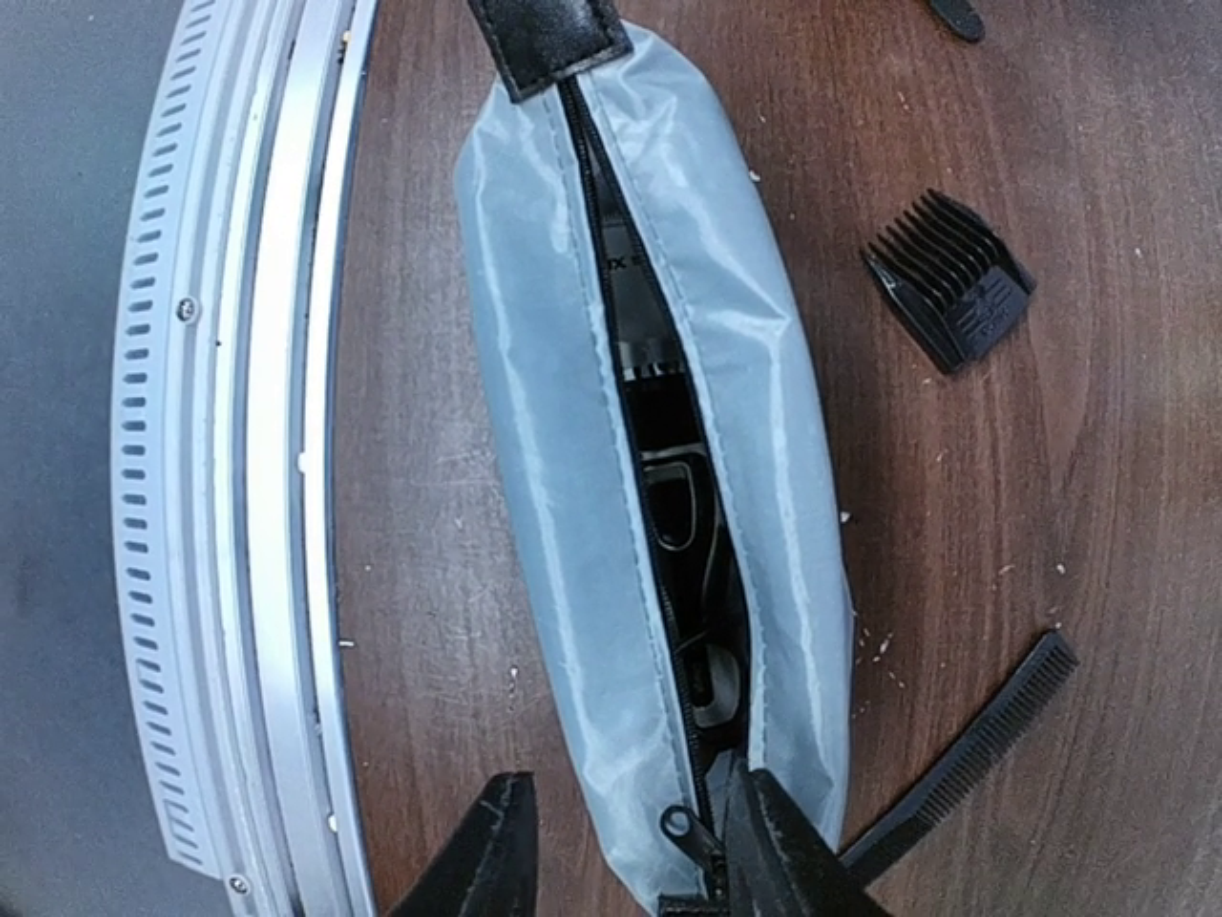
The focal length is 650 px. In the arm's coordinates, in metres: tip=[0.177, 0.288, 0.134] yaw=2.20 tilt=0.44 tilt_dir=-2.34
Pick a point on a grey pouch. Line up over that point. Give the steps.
Grey pouch: pixel (646, 358)
Where the gripper would land: (644, 718)
Offset right in the picture ≈ 0.001 m
Offset up in the picture ≈ 0.075 m
Picture right, in the arm's axes = (cos(yaw), sin(yaw)) = (cos(2.20), sin(2.20)) = (-0.589, 0.808)
Picture up, in the arm's axes = (-sin(yaw), cos(yaw)) = (-0.808, -0.589)
Move = offset right × picture right + offset up × picture up = 0.001 × (-0.589, 0.808) + 0.075 × (-0.808, -0.589) = (-0.061, -0.043) m
Target = tip + move = (0.177, 0.288) + (-0.061, -0.043) = (0.116, 0.245) m
Distance to move = √((-0.061)² + (-0.043)²) = 0.075 m
Lined up before moving (within 0.02 m)? 0.075 ≥ 0.02, so no
